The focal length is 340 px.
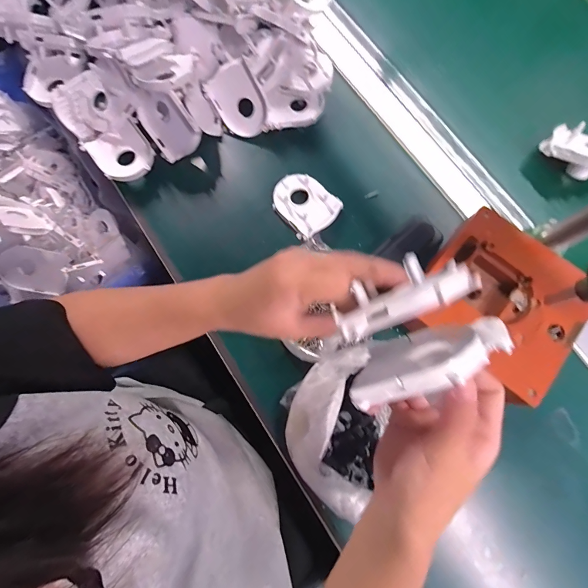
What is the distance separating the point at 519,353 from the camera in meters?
0.335

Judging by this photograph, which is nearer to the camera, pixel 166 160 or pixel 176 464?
pixel 176 464

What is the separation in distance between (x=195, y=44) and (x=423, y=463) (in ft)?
1.720

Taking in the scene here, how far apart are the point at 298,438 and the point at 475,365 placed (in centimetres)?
20.8

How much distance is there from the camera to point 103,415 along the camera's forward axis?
0.252 m

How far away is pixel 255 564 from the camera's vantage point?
0.263m

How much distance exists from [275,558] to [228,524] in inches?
1.85

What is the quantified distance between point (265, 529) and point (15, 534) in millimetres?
202

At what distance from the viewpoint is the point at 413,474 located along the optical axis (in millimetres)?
214

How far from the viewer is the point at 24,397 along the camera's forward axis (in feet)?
0.704

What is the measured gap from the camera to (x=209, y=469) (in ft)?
1.024

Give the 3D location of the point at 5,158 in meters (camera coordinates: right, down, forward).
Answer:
(-0.522, -0.244, 0.622)

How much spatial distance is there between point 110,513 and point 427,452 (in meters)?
0.192

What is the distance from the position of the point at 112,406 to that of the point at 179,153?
319mm

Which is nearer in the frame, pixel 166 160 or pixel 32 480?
pixel 32 480

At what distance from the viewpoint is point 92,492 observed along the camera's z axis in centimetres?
20.5

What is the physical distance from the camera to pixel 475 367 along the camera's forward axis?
0.619 ft

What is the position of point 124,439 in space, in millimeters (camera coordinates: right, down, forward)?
(-122, 105, 248)

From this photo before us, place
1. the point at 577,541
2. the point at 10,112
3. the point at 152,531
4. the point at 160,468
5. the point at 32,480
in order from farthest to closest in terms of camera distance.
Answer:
the point at 10,112 → the point at 577,541 → the point at 160,468 → the point at 152,531 → the point at 32,480

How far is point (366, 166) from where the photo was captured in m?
0.449

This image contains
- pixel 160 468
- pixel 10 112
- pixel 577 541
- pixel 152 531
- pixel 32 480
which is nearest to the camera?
pixel 32 480

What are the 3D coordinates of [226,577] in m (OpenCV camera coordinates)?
(-0.047, 0.198, 0.240)
